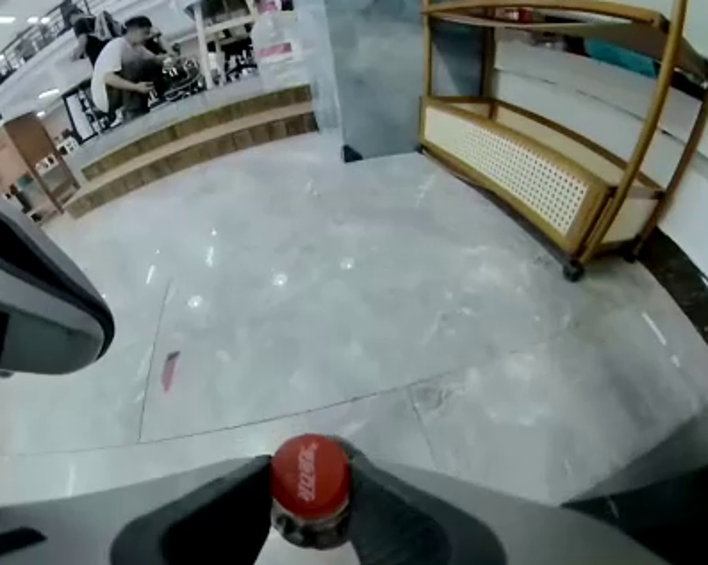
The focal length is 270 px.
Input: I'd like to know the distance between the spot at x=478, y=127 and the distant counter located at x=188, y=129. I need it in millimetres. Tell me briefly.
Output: It's about 1542 mm.
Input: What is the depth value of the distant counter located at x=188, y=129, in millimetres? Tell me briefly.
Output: It's roughly 1345 mm from the lens.
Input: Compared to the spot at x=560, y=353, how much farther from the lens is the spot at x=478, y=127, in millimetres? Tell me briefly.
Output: It's 257 mm deeper.
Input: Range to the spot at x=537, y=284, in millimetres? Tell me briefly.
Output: Depth: 476 mm.
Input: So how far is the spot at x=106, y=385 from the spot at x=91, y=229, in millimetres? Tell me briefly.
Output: It's about 995 mm.
